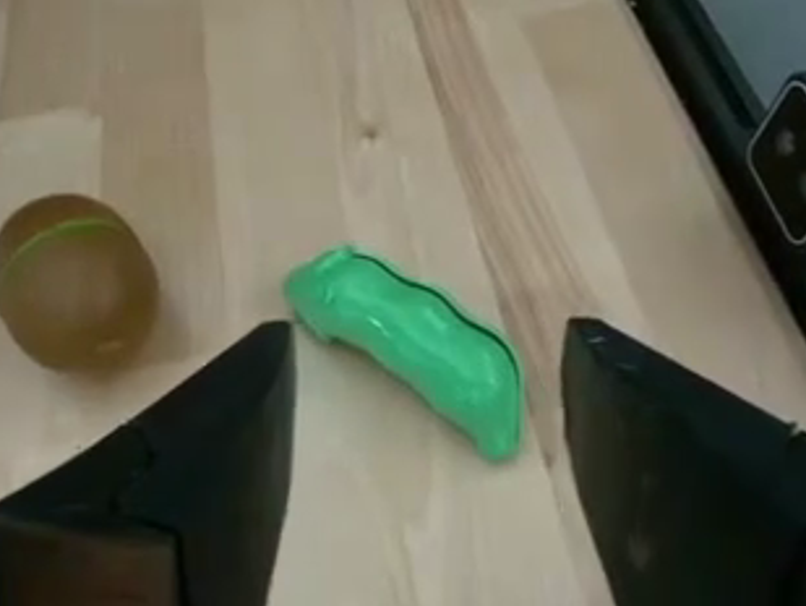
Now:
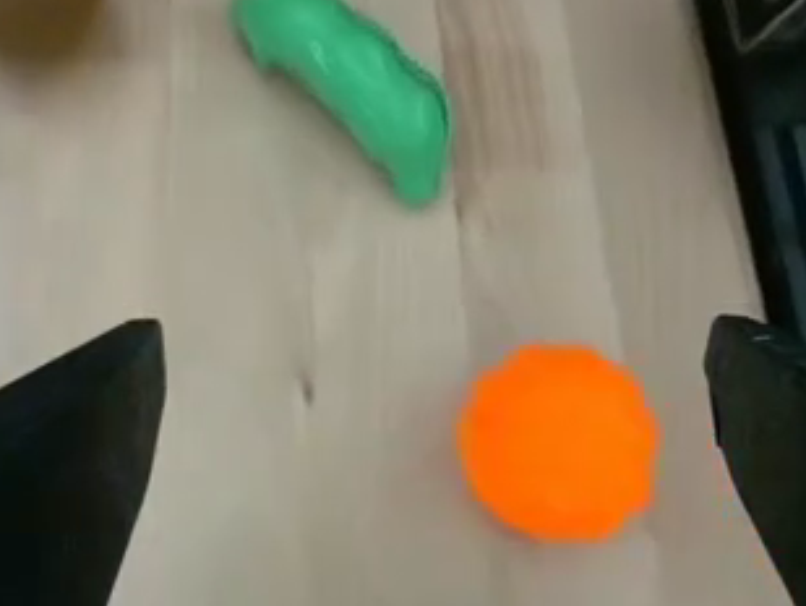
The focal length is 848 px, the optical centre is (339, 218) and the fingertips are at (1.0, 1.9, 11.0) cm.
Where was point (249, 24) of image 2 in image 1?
[303, 301]
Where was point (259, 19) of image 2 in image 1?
[313, 295]
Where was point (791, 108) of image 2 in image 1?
out of view
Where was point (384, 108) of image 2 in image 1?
[451, 366]
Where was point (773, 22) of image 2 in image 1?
out of view
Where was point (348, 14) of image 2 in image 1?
[398, 276]
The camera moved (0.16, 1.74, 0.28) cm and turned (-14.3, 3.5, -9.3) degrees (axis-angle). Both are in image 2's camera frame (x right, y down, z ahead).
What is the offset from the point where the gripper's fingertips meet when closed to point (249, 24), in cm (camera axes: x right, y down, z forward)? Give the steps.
Match in image 1: (303, 301)
Lens distortion: small
Corrected for the turn = (303, 301) rotated by (14.3, -3.5, 9.3) degrees = (255, 78)
Shift in y = 78 - 24 = 54 px
Pixels from centre = 78 - 218 = -140 px
Depth = (focal length * move down - pixels from centre * move ahead) / shift = (848 * 1.74 - (-140) * 0.28) / 54 = (1475.52 - (-39.2)) / 54 = 1514.72 / 54 = 28.1 cm
Right of the camera = (x - centre x) * depth / focal length = (249 - 339) * 28.1 / 848 = -3.0 cm
Down from the camera = (y - centre y) * depth / focal length = (24 - 218) * 28.1 / 848 = -6.4 cm
Offset = (right, down, depth) - fingertips = (-3.0, -6.4, 28.1) - (1.0, 1.9, 11.0) = (-4.0, -8.3, 17.1) cm
Is that point where the fingertips would close? no
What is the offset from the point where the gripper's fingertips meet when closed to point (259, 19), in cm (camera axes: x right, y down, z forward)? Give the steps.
Match in image 1: (313, 295)
Lens distortion: small
Corrected for the turn = (313, 295) rotated by (14.3, -3.5, 9.3) degrees = (266, 73)
Shift in y = 73 - 19 = 54 px
Pixels from centre = 73 - 218 = -145 px
Depth = (focal length * move down - pixels from centre * move ahead) / shift = (848 * 1.74 - (-145) * 0.28) / 54 = (1475.52 - (-40.6)) / 54 = 1516.12 / 54 = 28.1 cm
Right of the camera = (x - centre x) * depth / focal length = (259 - 339) * 28.1 / 848 = -2.7 cm
Down from the camera = (y - centre y) * depth / focal length = (19 - 218) * 28.1 / 848 = -6.6 cm
Offset = (right, down, depth) - fingertips = (-2.7, -6.6, 28.1) - (1.0, 1.9, 11.0) = (-3.7, -8.5, 17.1) cm
Is that point where the fingertips would close? no
